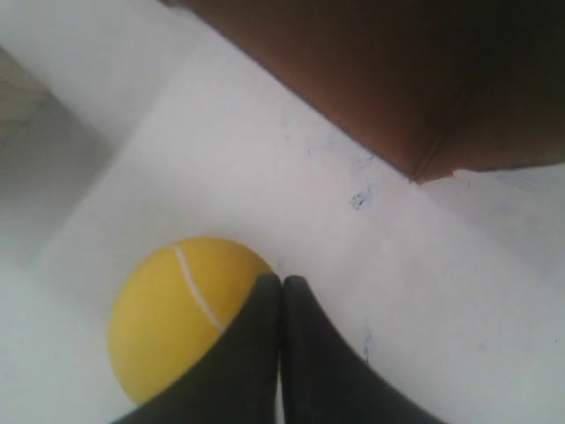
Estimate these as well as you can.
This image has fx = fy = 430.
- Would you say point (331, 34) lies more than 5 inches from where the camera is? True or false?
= true
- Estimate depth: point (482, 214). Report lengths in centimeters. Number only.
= 21.0
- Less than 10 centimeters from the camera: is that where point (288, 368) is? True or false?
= true
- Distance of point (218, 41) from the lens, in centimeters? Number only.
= 18.7
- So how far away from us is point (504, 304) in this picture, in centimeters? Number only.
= 20.9
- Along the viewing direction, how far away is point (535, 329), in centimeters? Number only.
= 21.2
